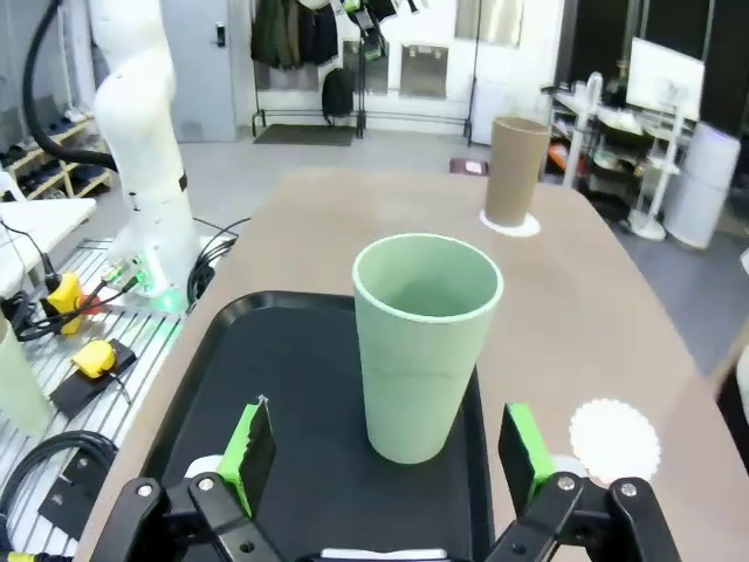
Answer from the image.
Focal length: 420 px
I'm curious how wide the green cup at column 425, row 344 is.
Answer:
about 2.9 inches
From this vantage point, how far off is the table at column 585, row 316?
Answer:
about 18.3 inches
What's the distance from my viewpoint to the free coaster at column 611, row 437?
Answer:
about 12.9 inches
